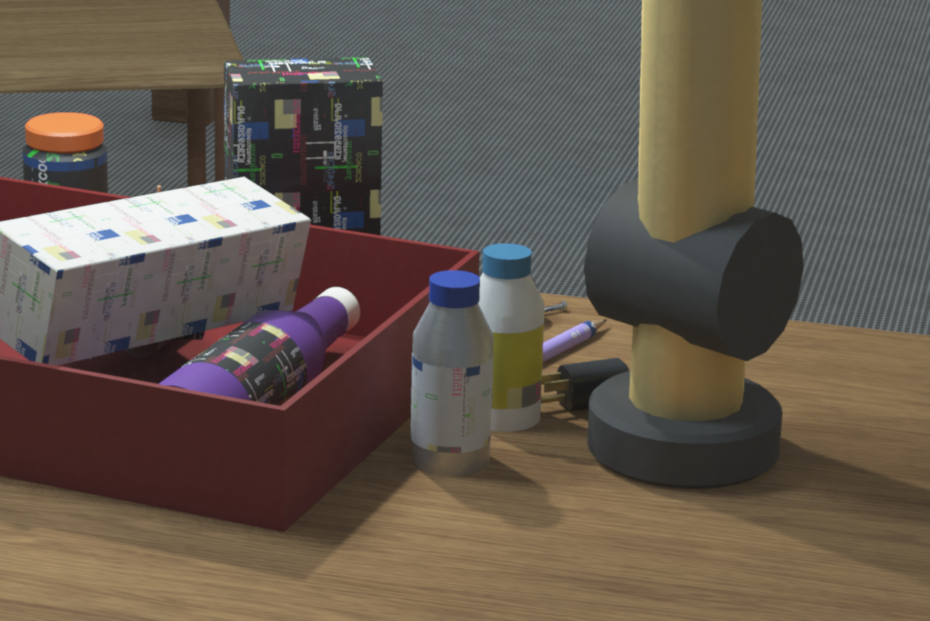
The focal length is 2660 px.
Weighing the bolt at 559,307 against the bottle at 452,379 for camera distance, the nearer is the bottle.
The distance from the bolt at 559,307 to the box at 146,269 is 0.37 m.
The camera depth at the spot at pixel 762,175 is 4.68 m.
Judging by eye, the spot at pixel 99,379 is 1.52 m from the camera.
